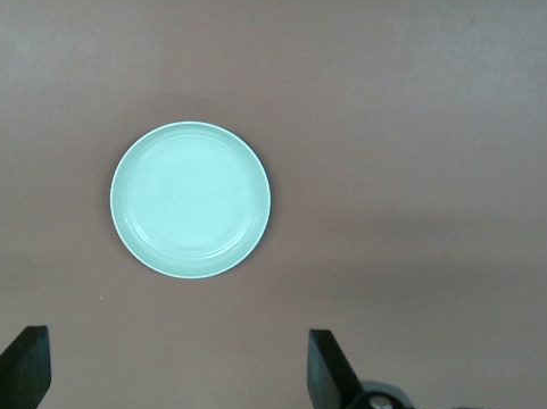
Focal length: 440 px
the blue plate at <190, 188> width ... 0.199 m.
